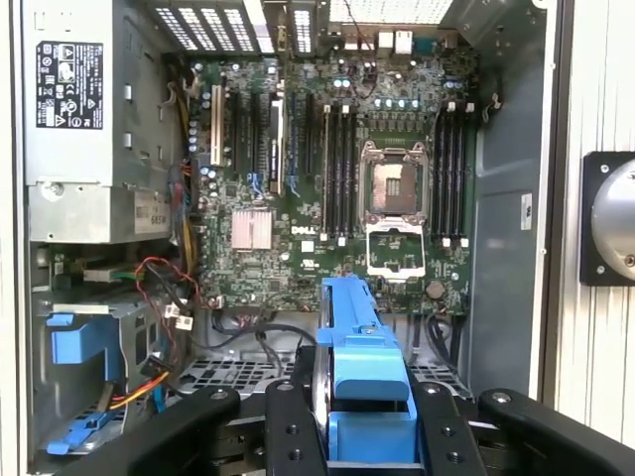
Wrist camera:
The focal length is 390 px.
(1) Is the camera closer to the spot at pixel (523,224) than to the spot at pixel (592,134)?
Solution: yes
(2) Is the camera closer to the spot at pixel (548,69) than to the spot at pixel (535,461)?
Solution: no
(3) Is the camera closer to the spot at pixel (460,317) than to the spot at pixel (19,179)?
Solution: no
(4) how far between the spot at pixel (135,104) and the spot at pixel (592,134)
Measure in cm.
Solution: About 50.5 cm apart.
(5) What depth does the camera see the spot at pixel (135,104) at, in cm?
Solution: I'd say 33.3 cm.
(6) Checking: how far is the spot at pixel (19,179) from the spot at pixel (535,461), in cm?
Solution: Just about 36.0 cm.
(7) I need the actual distance from the spot at pixel (548,69) to the spot at pixel (523,224), not the on-screen one. Measure in cm.
Solution: Roughly 12.3 cm.
